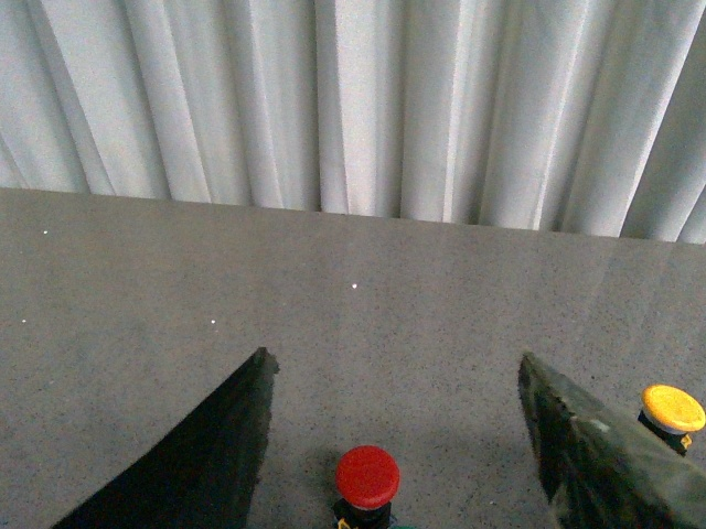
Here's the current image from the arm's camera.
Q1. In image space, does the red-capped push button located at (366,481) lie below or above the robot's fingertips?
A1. below

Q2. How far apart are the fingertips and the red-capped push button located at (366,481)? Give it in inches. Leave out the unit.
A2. 7.0

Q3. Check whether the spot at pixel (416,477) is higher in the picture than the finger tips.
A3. no

